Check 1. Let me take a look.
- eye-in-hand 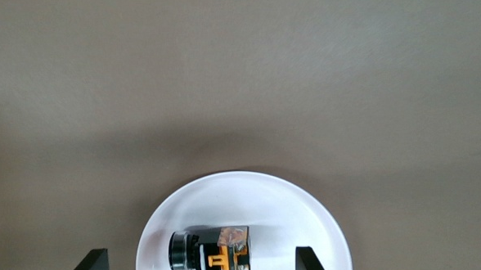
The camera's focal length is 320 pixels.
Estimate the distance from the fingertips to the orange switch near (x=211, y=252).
9.3 centimetres
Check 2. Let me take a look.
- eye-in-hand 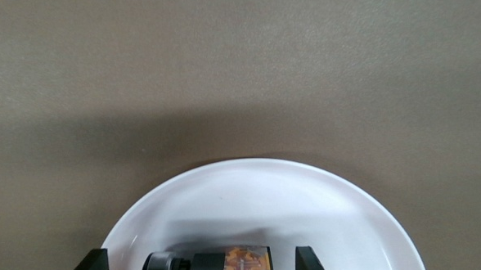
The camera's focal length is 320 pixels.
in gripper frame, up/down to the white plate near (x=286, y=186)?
up 3.3 centimetres
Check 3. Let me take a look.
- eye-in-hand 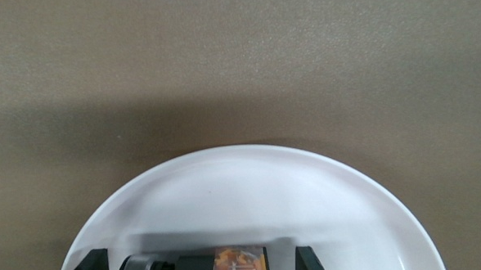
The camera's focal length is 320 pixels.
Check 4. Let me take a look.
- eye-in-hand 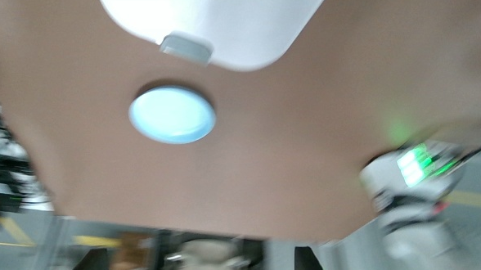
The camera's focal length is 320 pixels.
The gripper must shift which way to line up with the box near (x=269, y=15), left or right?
right
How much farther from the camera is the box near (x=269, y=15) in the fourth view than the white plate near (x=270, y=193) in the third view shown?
22.0 centimetres
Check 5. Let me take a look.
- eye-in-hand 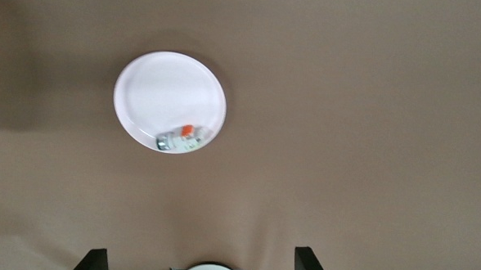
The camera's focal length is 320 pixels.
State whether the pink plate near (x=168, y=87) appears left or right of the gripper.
left
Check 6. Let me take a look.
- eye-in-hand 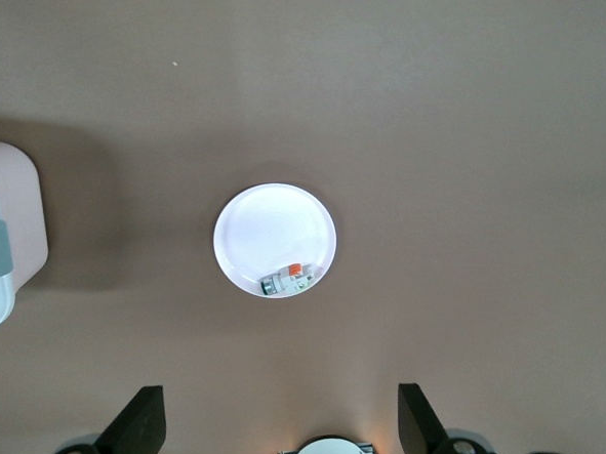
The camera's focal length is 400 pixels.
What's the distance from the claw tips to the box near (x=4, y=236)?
44.1 centimetres
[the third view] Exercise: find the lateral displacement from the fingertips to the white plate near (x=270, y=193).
right 3.3 centimetres
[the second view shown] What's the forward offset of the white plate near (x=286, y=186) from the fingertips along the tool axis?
0.9 centimetres
